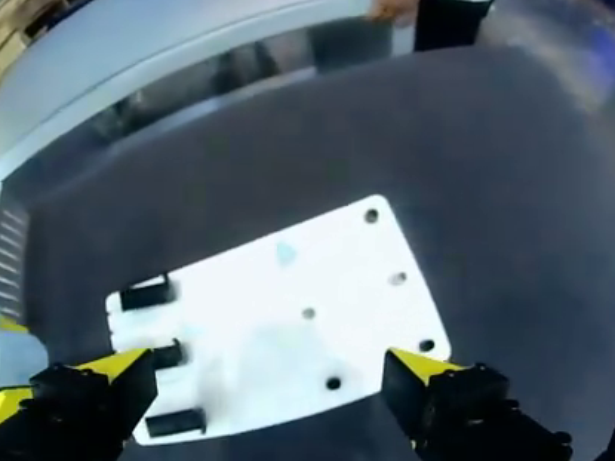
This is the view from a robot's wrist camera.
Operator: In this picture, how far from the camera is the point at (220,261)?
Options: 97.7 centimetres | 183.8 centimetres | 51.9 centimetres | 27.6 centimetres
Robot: 27.6 centimetres
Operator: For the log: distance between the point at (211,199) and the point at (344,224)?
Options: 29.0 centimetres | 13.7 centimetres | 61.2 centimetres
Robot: 13.7 centimetres
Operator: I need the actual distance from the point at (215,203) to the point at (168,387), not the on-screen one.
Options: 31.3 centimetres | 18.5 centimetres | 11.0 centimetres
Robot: 18.5 centimetres
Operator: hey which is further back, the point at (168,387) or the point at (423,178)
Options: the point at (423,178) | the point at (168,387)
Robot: the point at (423,178)
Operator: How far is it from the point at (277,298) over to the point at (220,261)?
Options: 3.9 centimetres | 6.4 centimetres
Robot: 6.4 centimetres
